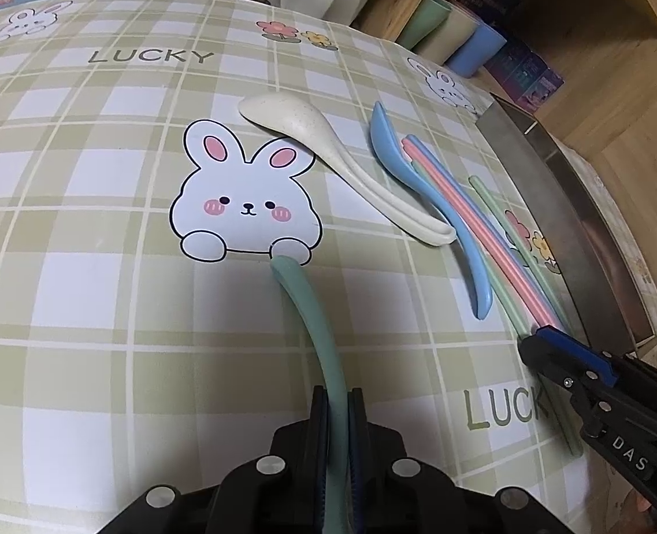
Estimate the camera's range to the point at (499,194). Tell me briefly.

The point at (499,194) is at a depth of 275 mm.

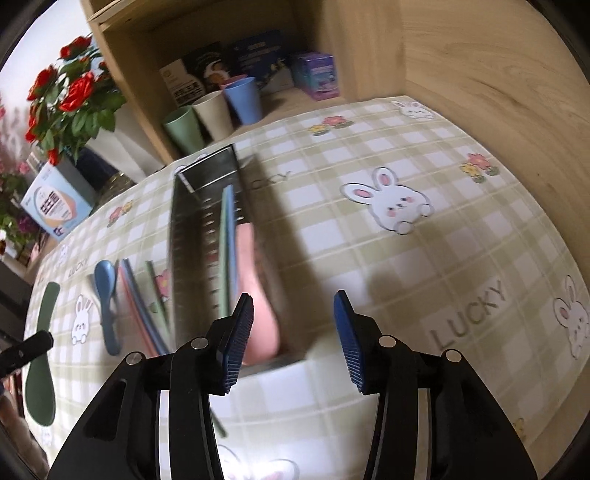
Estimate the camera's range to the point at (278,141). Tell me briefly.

The point at (278,141) is at a depth of 345 mm.

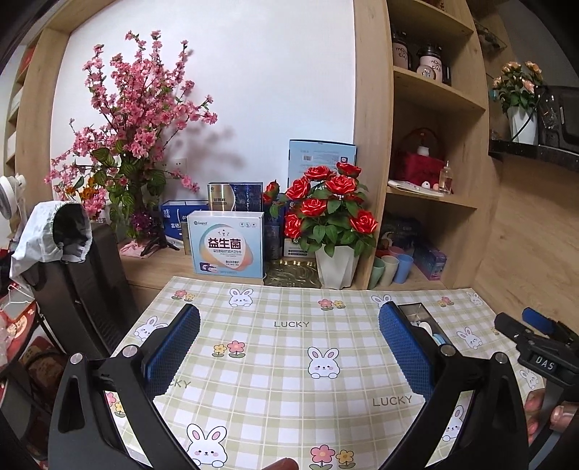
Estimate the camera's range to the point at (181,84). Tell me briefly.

The point at (181,84) is at a depth of 788 mm.

